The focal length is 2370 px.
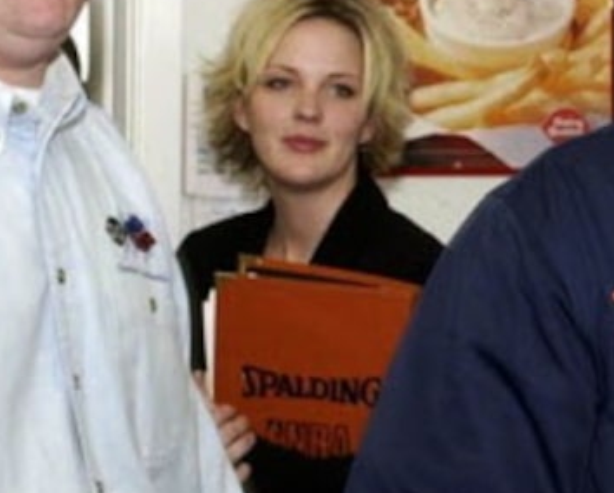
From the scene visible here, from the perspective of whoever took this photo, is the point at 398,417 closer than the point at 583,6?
Yes

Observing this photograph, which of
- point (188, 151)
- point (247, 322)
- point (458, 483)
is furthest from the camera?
point (188, 151)

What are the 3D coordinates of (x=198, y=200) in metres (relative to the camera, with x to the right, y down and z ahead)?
(-0.21, -0.09, 4.59)

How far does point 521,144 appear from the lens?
4.89 metres

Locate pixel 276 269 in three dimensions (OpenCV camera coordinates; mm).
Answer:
(-47, 36, 3705)

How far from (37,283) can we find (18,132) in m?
0.19

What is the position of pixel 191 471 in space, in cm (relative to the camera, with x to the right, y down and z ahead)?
(-14, 27, 287)

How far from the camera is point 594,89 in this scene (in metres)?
4.98

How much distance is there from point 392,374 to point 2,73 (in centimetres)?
91

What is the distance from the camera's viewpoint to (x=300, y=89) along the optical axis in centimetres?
403

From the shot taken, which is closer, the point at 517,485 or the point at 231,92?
the point at 517,485

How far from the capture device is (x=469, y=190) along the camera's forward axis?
15.9ft

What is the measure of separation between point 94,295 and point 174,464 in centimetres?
25

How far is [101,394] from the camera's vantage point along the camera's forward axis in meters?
2.67

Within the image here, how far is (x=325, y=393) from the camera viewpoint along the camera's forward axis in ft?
11.9

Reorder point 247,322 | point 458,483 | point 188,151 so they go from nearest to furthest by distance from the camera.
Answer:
point 458,483
point 247,322
point 188,151

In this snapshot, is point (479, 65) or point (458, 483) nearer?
point (458, 483)

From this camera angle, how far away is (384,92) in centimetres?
403

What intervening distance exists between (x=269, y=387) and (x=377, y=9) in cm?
77

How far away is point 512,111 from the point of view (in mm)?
4873

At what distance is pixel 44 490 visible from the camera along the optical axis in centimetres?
258

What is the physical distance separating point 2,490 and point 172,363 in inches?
13.8

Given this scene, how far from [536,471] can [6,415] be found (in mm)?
858
